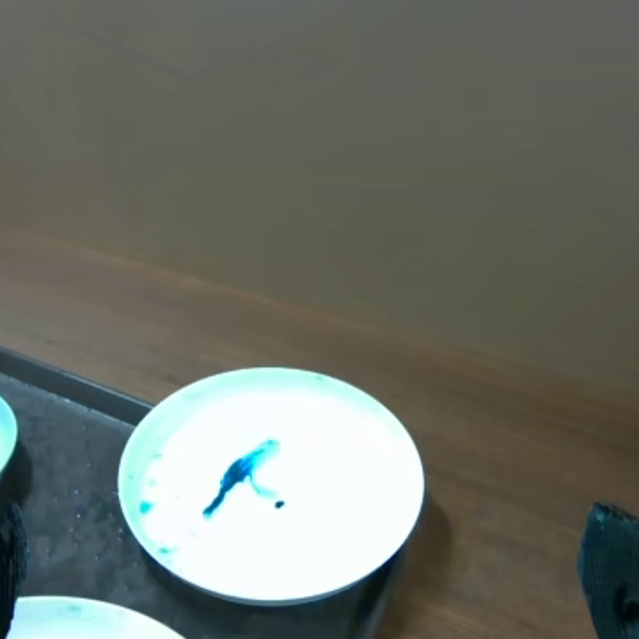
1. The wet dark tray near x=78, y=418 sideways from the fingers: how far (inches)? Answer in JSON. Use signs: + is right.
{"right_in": -6.6}
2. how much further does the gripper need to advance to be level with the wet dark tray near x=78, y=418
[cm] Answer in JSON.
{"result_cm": 28.0}
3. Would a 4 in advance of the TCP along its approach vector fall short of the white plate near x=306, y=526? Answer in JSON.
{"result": true}
